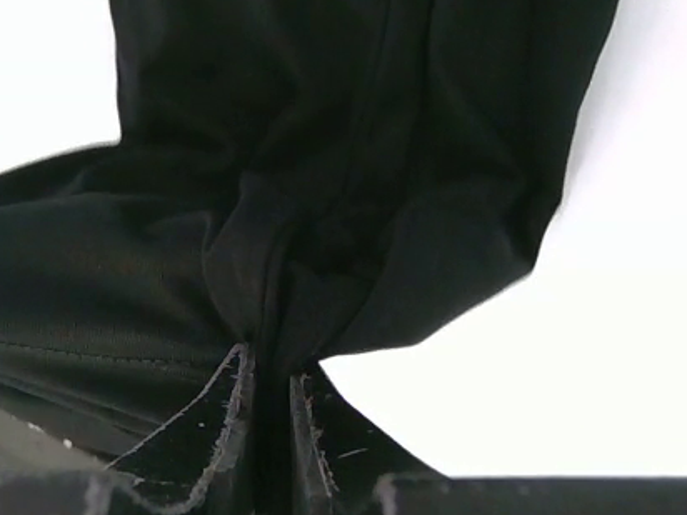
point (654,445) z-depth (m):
0.24
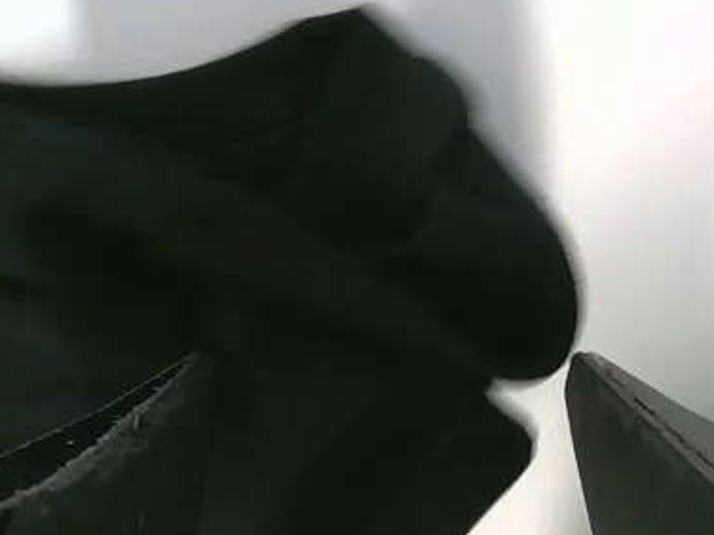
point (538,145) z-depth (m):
0.16
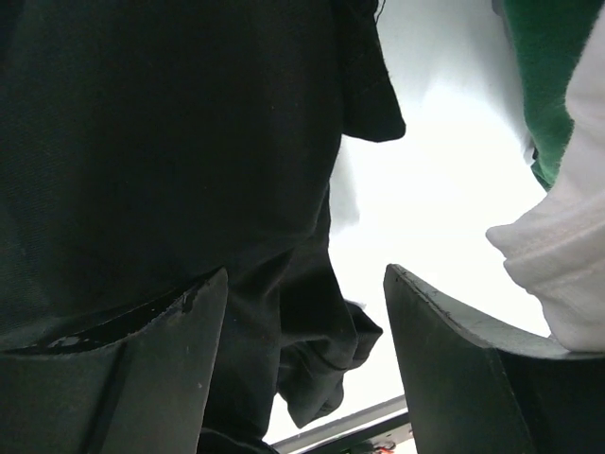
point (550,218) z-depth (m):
0.06
